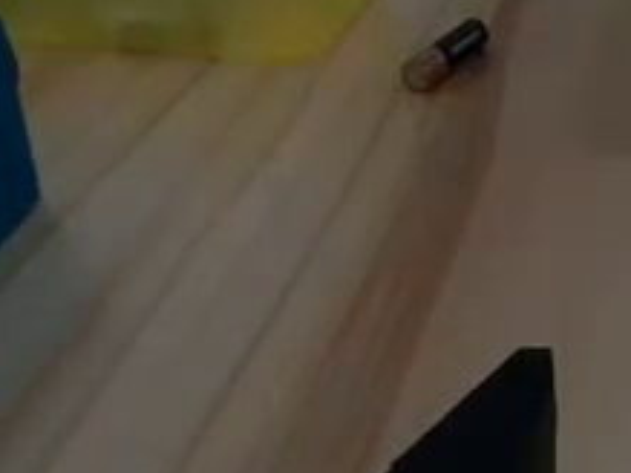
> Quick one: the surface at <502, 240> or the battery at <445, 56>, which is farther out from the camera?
My answer is the battery at <445, 56>.
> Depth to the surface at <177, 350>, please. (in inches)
It's about 12.0 inches away.
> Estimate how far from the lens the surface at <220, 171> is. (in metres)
0.381 metres.
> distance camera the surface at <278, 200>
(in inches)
The camera is 14.2 inches from the surface at <278, 200>.
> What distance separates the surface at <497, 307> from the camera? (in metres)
About 0.293 metres from the camera.
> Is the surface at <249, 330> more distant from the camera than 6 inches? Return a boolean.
true
